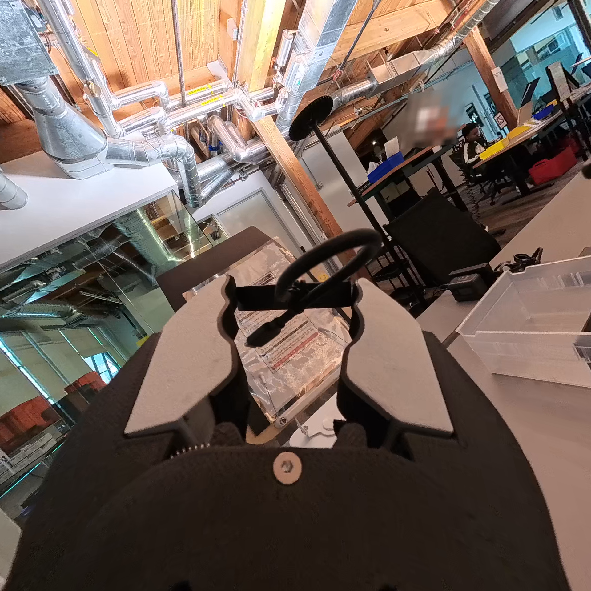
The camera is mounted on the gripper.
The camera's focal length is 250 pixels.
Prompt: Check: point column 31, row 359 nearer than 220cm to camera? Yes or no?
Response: No.

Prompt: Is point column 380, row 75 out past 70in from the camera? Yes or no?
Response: Yes.

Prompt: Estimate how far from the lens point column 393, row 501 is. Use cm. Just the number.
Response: 4.5

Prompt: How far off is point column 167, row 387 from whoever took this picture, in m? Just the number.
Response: 0.070

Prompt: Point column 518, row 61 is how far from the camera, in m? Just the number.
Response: 4.683

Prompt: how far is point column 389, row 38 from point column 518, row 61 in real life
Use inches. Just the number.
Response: 114.1

